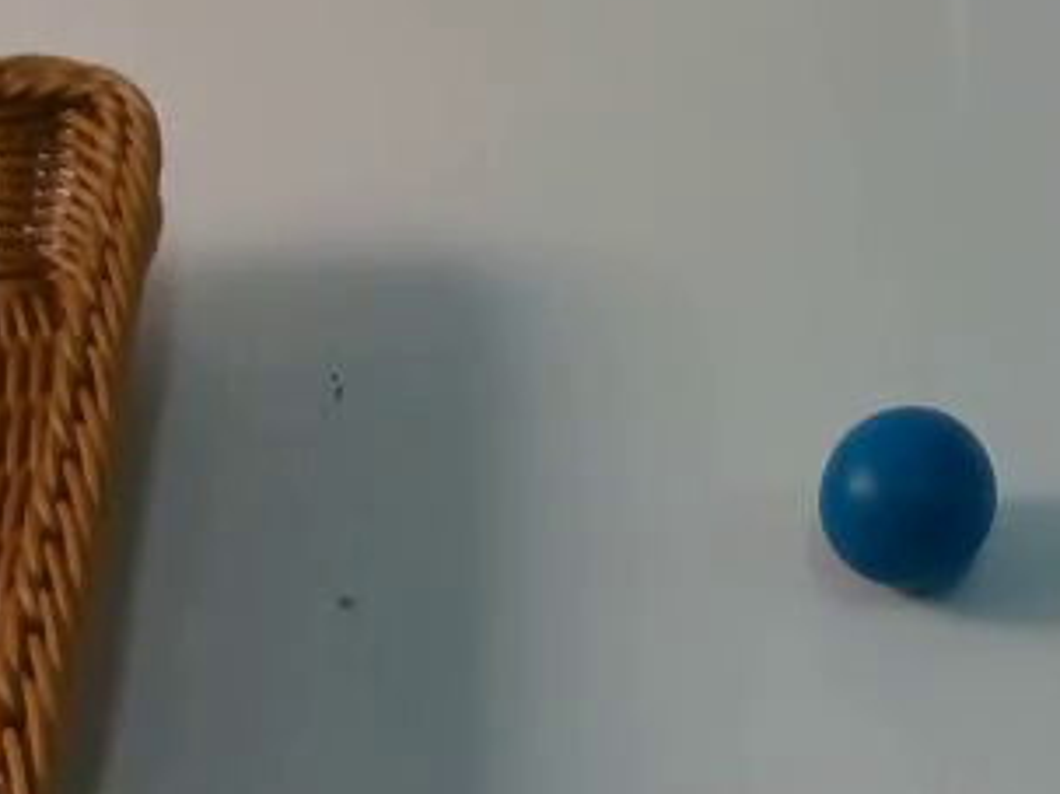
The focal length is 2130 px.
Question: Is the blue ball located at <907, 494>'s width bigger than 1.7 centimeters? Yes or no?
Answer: yes

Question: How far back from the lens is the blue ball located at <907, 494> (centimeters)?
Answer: 50 centimeters

